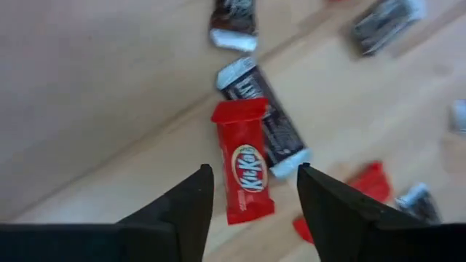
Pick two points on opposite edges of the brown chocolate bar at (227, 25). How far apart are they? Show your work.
Real size ≈ 3.1 cm
Endpoints: (210, 25), (255, 25)
Apparent size = 255 − 210 = 45 px
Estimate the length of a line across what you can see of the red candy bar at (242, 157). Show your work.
Real size ≈ 8.7 cm
Endpoints: (238, 100), (248, 221)
Apparent size = √((248 − 238)² + (221 − 100)²) = 121 px
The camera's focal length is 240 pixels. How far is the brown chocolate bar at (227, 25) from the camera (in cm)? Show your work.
Depth = focal length × real size ÷ apparent size = 240 × 3.1 ÷ 45 = 16.5 cm
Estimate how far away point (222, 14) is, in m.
0.152
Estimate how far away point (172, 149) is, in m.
0.162
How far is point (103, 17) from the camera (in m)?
0.143
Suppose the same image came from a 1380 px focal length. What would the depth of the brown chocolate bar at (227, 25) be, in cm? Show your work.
Depth = focal length × real size ÷ apparent size = 1380 × 3.1 ÷ 45 = 95.1 cm
